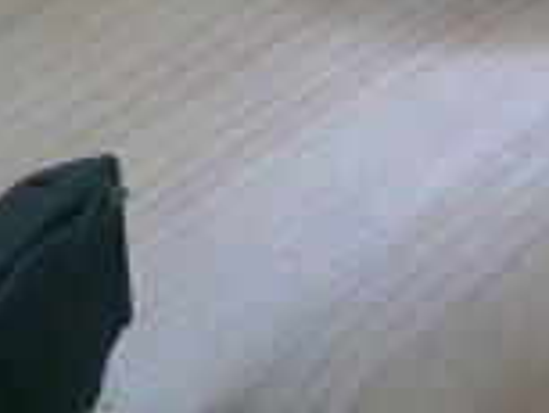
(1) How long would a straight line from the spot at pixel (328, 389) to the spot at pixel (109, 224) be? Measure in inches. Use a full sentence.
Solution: The spot at pixel (328, 389) and the spot at pixel (109, 224) sit about 2.0 inches from each other.
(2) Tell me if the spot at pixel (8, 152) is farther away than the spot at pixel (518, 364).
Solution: Yes
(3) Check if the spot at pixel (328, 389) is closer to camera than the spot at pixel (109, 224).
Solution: No
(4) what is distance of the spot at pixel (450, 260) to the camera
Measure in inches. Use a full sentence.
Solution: Along the camera's viewing axis, the spot at pixel (450, 260) is 5.2 inches out.
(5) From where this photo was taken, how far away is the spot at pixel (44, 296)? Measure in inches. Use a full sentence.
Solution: The distance from the camera to the spot at pixel (44, 296) is 3.0 inches.
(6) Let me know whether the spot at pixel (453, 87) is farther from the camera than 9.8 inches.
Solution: No
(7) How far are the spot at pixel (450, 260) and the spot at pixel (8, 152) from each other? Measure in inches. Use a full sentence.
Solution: The spot at pixel (450, 260) and the spot at pixel (8, 152) sit about 3.3 inches from each other.
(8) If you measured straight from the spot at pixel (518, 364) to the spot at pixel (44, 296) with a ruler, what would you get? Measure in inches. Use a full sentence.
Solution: The spot at pixel (44, 296) lies at a distance from the spot at pixel (518, 364) of about 3.1 inches.
